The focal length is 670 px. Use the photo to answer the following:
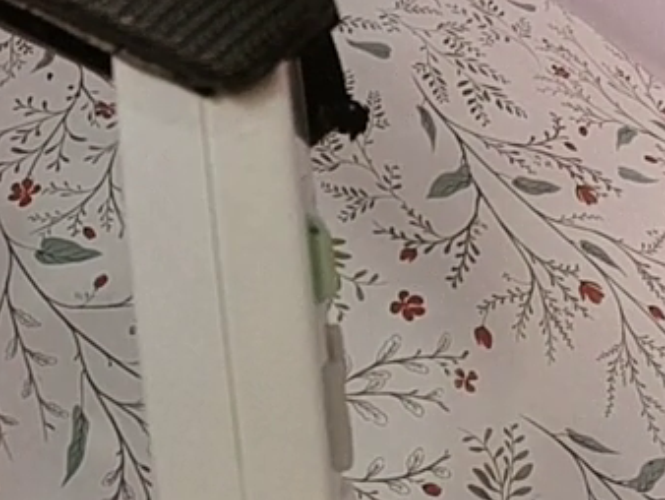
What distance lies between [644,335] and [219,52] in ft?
1.068

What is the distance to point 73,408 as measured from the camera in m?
0.261

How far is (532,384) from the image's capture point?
301 mm

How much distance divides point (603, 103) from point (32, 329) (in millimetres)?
401

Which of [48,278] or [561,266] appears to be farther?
[561,266]

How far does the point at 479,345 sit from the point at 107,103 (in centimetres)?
25.3

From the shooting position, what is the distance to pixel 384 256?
335 mm

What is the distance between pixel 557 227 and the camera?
36.7cm

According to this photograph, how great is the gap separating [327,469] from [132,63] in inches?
1.87

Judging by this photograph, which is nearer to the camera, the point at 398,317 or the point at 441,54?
the point at 398,317

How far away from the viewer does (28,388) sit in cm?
26.3

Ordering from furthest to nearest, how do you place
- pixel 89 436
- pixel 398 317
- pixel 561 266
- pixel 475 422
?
pixel 561 266, pixel 398 317, pixel 475 422, pixel 89 436

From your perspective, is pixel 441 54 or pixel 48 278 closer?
pixel 48 278

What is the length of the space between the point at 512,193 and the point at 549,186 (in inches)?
1.14

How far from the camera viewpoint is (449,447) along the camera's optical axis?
0.276 m

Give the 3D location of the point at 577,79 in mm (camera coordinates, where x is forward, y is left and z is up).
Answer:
(466, -182, 127)

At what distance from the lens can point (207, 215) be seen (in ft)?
0.223

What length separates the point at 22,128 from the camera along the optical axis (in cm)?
35.9

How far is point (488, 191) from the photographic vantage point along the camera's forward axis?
376 mm

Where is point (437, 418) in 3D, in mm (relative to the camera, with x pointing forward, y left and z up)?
(284, -46, -72)

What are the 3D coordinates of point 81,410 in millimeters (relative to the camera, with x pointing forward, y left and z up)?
(261, 104, -66)

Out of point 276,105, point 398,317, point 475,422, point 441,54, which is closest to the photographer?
point 276,105

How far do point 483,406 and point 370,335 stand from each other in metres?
0.061
